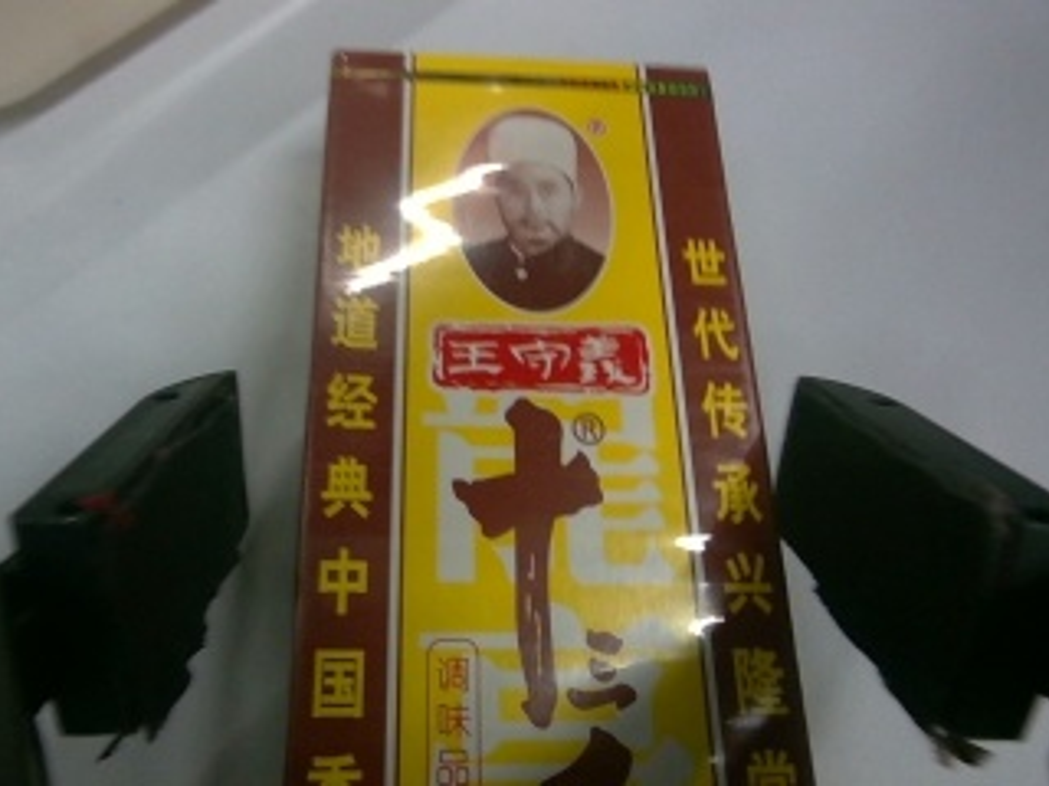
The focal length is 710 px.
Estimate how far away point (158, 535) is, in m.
0.069
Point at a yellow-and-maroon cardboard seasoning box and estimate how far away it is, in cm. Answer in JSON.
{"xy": [545, 636], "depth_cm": 8.1}
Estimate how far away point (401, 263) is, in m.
0.096
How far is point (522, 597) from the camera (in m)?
0.082
